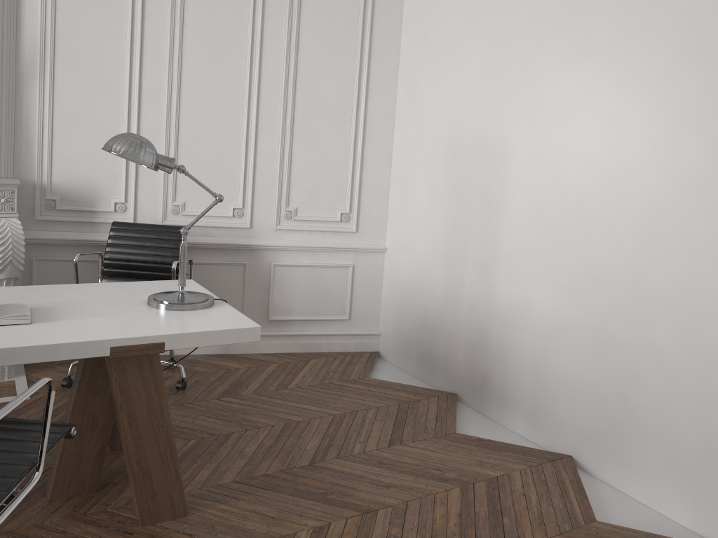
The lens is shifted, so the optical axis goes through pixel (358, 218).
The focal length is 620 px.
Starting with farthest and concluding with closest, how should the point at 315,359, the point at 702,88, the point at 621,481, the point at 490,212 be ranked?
the point at 315,359
the point at 490,212
the point at 621,481
the point at 702,88

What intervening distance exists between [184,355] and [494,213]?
7.50 feet

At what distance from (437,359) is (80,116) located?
276 centimetres

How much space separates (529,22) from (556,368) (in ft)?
6.12

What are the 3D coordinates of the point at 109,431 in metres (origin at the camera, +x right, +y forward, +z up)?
(-1.00, 2.49, -0.86)

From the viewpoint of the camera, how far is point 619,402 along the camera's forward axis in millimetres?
2894

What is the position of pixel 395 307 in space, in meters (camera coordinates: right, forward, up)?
(0.26, 4.45, -0.64)

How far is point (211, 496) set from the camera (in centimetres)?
252

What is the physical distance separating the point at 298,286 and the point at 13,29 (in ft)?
7.93

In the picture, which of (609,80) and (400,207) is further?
(400,207)

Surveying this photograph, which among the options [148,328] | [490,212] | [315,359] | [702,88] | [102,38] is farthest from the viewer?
[315,359]

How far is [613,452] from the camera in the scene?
2.92 metres

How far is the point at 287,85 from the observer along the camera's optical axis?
424 cm

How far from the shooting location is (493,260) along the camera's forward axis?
361 centimetres

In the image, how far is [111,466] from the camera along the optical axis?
2702mm

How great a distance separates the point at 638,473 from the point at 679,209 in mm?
1212

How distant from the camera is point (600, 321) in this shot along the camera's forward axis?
299 cm

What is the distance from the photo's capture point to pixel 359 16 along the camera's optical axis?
433cm

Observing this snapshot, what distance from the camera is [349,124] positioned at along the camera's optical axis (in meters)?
4.40

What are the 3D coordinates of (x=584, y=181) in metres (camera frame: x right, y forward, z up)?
(1.12, 3.08, 0.18)

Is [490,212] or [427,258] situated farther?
[427,258]

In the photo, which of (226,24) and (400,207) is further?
(400,207)

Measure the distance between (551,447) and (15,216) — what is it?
3214 millimetres
